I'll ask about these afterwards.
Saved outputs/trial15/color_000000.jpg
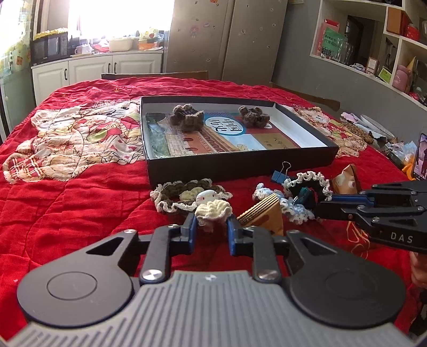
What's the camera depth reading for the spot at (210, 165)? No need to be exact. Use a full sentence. Looking through the camera, the spot at (210, 165) is about 226 mm away.
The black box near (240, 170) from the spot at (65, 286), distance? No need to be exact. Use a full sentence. The segment joining the black box near (240, 170) and the spot at (65, 286) has a length of 224 mm.
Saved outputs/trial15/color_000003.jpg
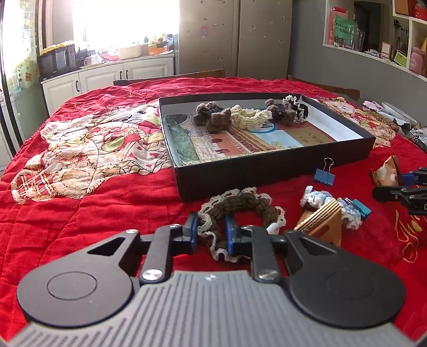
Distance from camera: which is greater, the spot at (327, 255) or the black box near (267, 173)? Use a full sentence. Of the spot at (327, 255) and the black box near (267, 173), the more remote from the camera is the black box near (267, 173).
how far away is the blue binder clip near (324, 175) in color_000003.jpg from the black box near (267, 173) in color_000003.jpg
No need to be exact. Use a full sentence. The distance of the black box near (267, 173) in color_000003.jpg from the blue binder clip near (324, 175) in color_000003.jpg is about 83 mm.
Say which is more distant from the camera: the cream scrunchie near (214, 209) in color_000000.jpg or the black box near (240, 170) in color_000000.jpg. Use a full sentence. Depth comparison of the cream scrunchie near (214, 209) in color_000000.jpg and the black box near (240, 170) in color_000000.jpg: the farther is the black box.
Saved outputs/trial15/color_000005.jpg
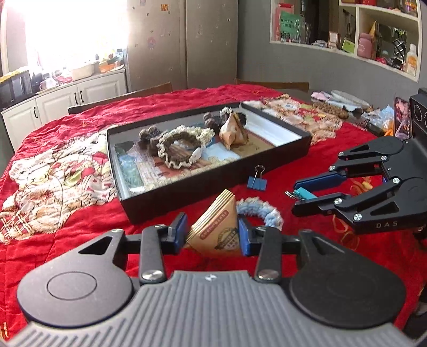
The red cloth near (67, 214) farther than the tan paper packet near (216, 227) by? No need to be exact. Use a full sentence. Along the optical axis, the red cloth near (67, 214) lies beyond the tan paper packet near (216, 227) by 78 mm.
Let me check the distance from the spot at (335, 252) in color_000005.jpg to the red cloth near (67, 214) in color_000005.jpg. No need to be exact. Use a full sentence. The Euclidean distance from the spot at (335, 252) in color_000005.jpg to the red cloth near (67, 214) in color_000005.jpg measures 292 mm.
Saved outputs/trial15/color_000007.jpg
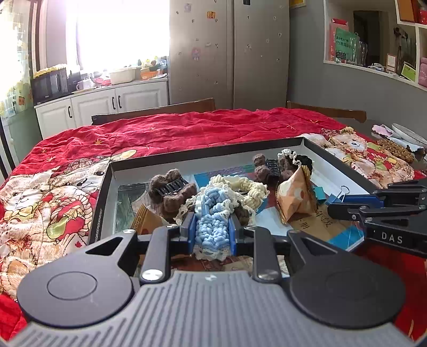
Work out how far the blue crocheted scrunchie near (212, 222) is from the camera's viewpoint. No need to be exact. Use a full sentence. The blue crocheted scrunchie near (212, 222) has a depth from the camera of 140 mm.
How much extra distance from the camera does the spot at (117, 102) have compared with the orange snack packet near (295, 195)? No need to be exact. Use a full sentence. Seen from the camera, the spot at (117, 102) lies further off than the orange snack packet near (295, 195) by about 1324 mm.
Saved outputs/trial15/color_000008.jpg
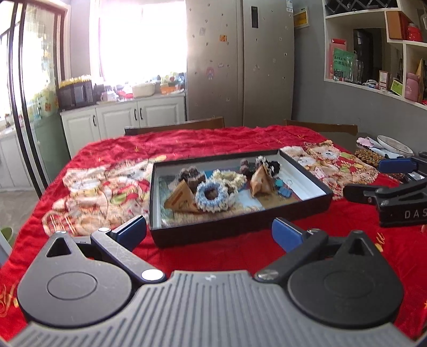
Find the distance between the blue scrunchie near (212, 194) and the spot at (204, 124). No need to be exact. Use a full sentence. The blue scrunchie near (212, 194) and the spot at (204, 124) sit about 577 mm from each other.
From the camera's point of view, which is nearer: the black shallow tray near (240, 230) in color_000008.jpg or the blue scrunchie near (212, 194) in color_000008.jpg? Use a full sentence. Weighing the black shallow tray near (240, 230) in color_000008.jpg against the blue scrunchie near (212, 194) in color_000008.jpg for camera distance, the nearer is the black shallow tray.
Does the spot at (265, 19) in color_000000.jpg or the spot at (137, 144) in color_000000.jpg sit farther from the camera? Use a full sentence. In terms of distance to the camera, between the spot at (265, 19) in color_000000.jpg and the spot at (137, 144) in color_000000.jpg the larger belongs to the spot at (265, 19) in color_000000.jpg.
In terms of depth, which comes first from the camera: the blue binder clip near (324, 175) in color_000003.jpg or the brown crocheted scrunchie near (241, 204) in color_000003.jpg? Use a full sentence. Out of the blue binder clip near (324, 175) in color_000003.jpg and the brown crocheted scrunchie near (241, 204) in color_000003.jpg, closest to the camera is the brown crocheted scrunchie.
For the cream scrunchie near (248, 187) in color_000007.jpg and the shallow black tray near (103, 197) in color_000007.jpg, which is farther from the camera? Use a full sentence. Ranking the cream scrunchie near (248, 187) in color_000007.jpg and the shallow black tray near (103, 197) in color_000007.jpg by depth, the farther comes out as the cream scrunchie.
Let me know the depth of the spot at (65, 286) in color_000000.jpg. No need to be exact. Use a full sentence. The distance from the camera to the spot at (65, 286) in color_000000.jpg is 42 mm.
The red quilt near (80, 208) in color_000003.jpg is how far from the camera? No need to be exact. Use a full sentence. The camera sees the red quilt near (80, 208) in color_000003.jpg at a depth of 170 mm.
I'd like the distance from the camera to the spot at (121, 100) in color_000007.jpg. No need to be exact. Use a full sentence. The spot at (121, 100) in color_000007.jpg has a depth from the camera of 1516 mm.
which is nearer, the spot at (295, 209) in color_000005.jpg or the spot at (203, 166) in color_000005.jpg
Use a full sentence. In the comparison between the spot at (295, 209) in color_000005.jpg and the spot at (203, 166) in color_000005.jpg, the closer to the camera is the spot at (295, 209) in color_000005.jpg.
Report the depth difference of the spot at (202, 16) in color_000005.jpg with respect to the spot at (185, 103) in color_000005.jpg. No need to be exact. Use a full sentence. The spot at (202, 16) in color_000005.jpg sits deeper in the scene than the spot at (185, 103) in color_000005.jpg, by 645 mm.
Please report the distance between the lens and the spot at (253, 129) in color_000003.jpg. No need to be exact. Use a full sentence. The spot at (253, 129) in color_000003.jpg appears at a camera distance of 307 mm.
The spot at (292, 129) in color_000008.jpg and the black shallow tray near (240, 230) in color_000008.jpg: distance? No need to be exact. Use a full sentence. The 3D distance between the spot at (292, 129) in color_000008.jpg and the black shallow tray near (240, 230) in color_000008.jpg comes to 618 mm.
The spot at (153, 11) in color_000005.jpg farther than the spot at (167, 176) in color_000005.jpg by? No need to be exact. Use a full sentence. The distance from the camera to the spot at (153, 11) in color_000005.jpg exceeds that to the spot at (167, 176) in color_000005.jpg by 757 mm.
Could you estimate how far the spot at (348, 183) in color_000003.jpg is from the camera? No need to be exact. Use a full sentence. Relative to the camera, the spot at (348, 183) in color_000003.jpg sits at a depth of 212 mm.
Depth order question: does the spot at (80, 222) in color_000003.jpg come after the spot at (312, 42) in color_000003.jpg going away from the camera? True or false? False.
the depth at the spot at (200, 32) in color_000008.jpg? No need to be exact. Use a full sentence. Along the camera's viewing axis, the spot at (200, 32) in color_000008.jpg is 1231 mm out.
